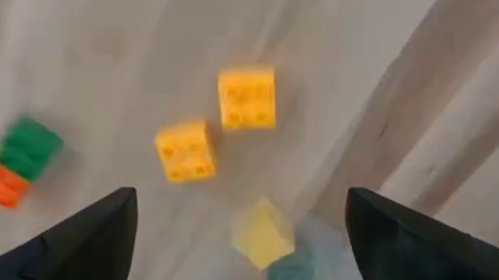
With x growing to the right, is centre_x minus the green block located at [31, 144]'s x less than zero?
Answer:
no
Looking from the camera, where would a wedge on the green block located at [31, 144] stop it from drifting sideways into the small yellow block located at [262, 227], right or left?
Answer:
right
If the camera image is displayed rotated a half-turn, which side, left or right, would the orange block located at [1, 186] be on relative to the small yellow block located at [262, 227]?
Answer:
right
